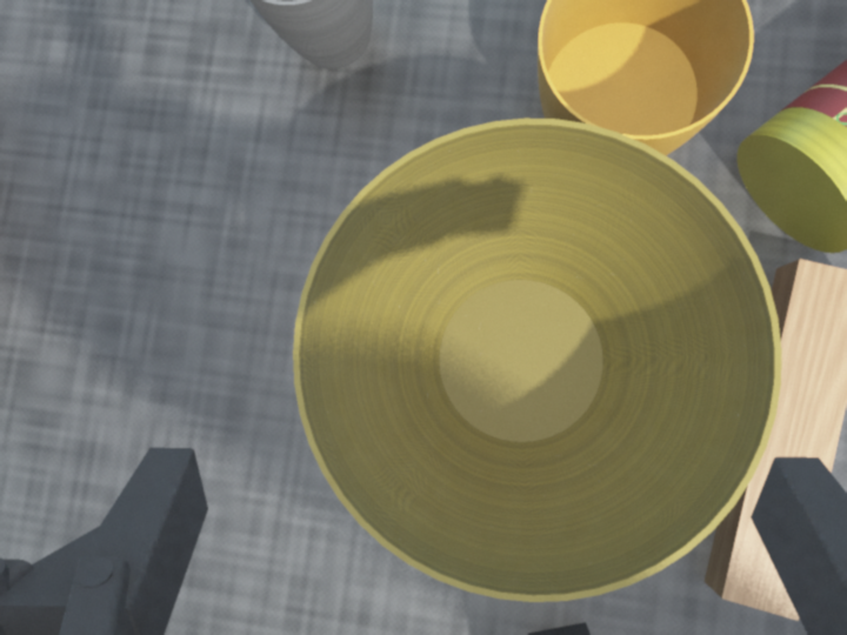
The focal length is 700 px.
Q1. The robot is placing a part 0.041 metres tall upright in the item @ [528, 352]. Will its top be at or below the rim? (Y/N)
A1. Y

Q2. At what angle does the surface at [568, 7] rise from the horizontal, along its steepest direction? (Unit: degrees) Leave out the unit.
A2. 85

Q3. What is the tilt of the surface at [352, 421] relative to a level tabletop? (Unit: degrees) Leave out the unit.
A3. 64

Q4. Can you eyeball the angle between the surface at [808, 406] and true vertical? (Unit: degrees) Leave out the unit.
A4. 90

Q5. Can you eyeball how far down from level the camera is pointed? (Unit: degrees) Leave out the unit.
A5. 82

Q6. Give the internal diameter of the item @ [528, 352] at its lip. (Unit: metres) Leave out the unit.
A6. 0.139

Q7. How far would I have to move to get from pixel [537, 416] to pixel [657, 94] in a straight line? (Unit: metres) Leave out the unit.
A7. 0.137

